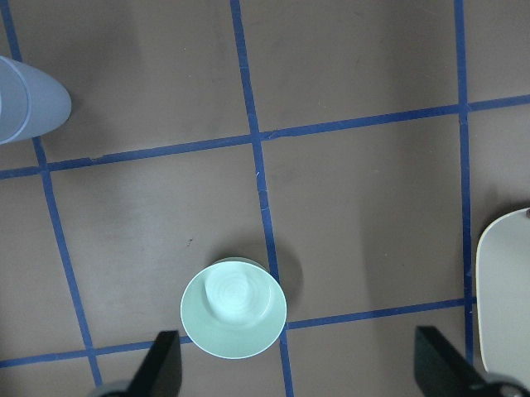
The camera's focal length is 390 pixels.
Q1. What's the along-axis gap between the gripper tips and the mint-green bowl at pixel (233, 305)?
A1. 30.5 cm

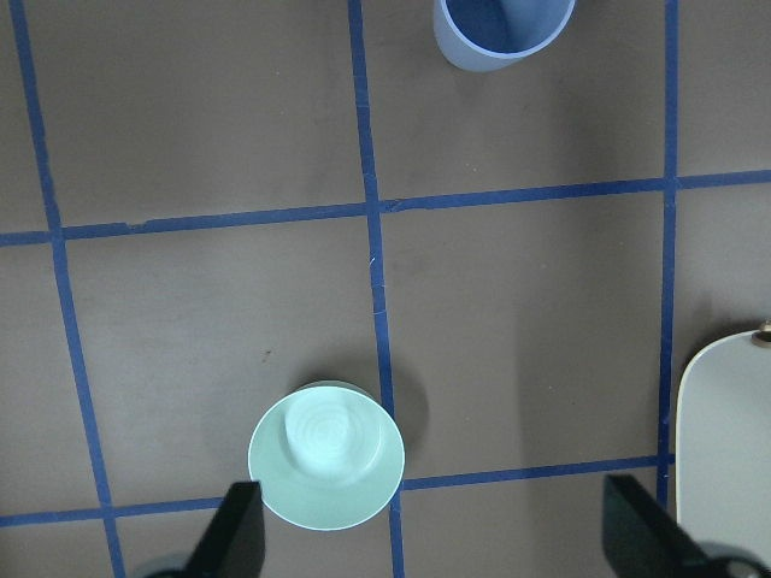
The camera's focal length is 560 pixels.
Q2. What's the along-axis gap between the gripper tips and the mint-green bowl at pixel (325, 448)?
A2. 30.0 cm

